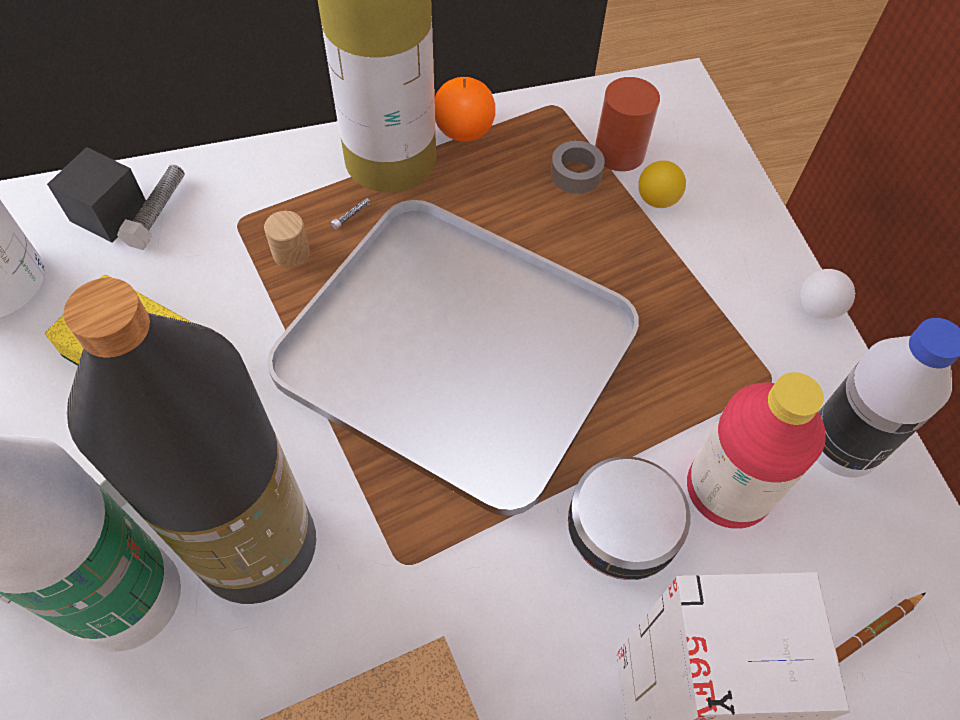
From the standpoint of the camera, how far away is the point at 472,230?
75.9 cm

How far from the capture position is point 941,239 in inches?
36.05

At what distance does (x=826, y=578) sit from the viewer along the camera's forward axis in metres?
0.617

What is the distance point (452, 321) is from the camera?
2.352 ft

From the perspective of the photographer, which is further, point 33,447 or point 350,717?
point 350,717

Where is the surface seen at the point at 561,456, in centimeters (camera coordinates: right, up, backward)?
(6.2, -7.3, -64.5)

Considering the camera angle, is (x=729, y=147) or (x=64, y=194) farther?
(x=729, y=147)

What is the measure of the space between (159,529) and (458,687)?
0.219 meters

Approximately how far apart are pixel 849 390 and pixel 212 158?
1.960 feet

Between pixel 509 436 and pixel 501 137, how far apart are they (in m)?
0.323

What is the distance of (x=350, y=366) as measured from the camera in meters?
0.693

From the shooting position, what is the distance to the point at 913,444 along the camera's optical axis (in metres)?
0.673

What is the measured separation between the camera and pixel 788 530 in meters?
0.635

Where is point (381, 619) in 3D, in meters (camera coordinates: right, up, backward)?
(-0.069, -0.182, -0.596)

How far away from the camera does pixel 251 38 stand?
1037 mm

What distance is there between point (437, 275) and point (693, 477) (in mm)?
276

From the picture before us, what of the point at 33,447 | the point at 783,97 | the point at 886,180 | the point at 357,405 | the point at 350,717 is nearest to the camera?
the point at 33,447
